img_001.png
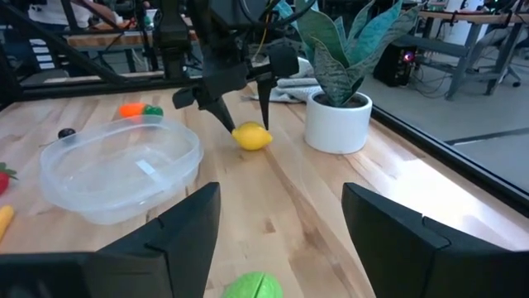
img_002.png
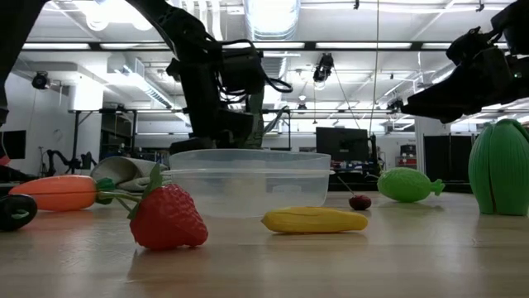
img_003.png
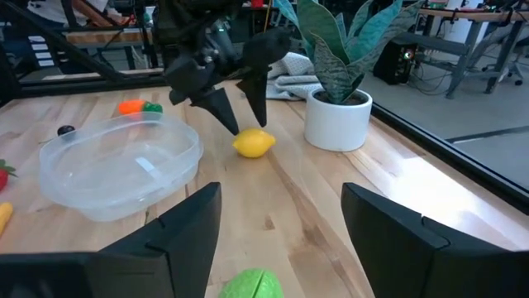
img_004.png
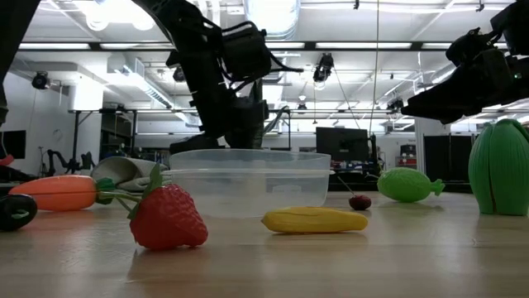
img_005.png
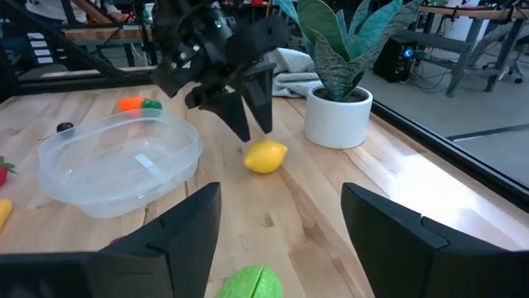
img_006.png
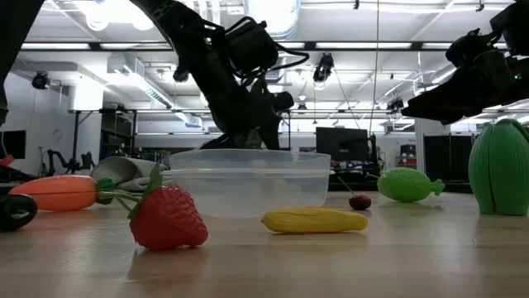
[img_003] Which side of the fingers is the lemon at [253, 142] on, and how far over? 2.4 centimetres to the left
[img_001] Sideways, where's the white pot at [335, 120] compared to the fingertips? 9.3 centimetres to the right
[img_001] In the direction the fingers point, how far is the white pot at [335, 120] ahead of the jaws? 28.1 centimetres
